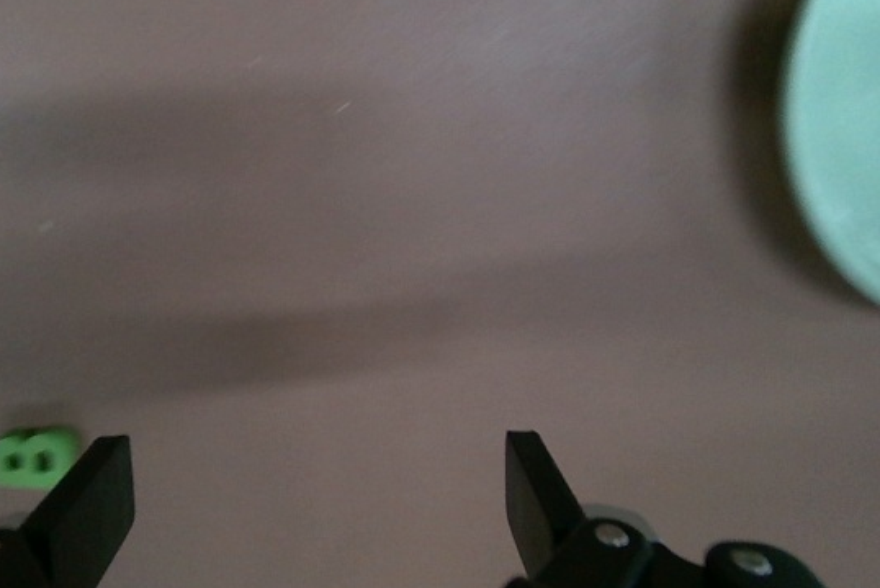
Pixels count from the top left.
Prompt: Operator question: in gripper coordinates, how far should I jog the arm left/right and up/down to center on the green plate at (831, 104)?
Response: right 0.191 m and up 0.092 m

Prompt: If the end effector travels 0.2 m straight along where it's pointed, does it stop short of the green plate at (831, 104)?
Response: no

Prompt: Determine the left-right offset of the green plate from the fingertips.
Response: right 0.191 m

